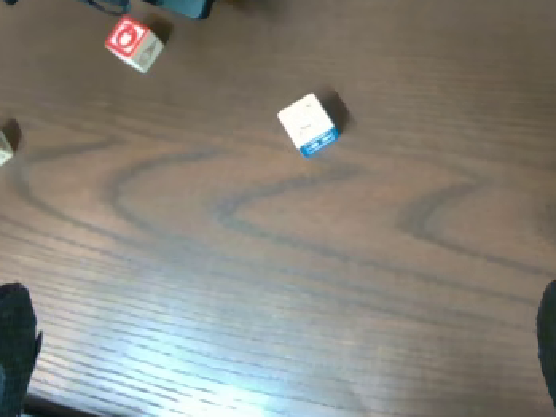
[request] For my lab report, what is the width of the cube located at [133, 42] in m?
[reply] 0.040 meters.
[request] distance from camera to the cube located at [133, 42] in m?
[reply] 0.416 meters.
